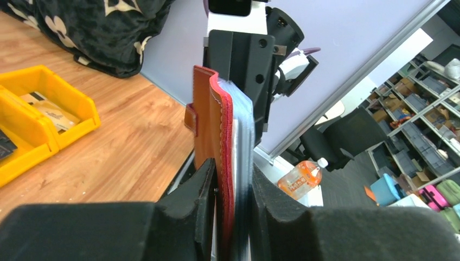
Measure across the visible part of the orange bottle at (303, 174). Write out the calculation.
Actual size: about 9.4 cm
Opposite edges: (296, 165), (314, 187)
Size in the image = sqrt((314 - 296)^2 + (187 - 165)^2) = 28 px
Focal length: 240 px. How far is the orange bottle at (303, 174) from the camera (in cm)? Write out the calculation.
Depth = focal length * actual size / size in the image = 240 * 9.4 / 28 = 80.6 cm
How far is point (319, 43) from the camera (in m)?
0.75
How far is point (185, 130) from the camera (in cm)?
80.0
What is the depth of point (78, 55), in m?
0.71
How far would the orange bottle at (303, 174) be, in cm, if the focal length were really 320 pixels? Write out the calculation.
Depth = focal length * actual size / size in the image = 320 * 9.4 / 28 = 107.4 cm
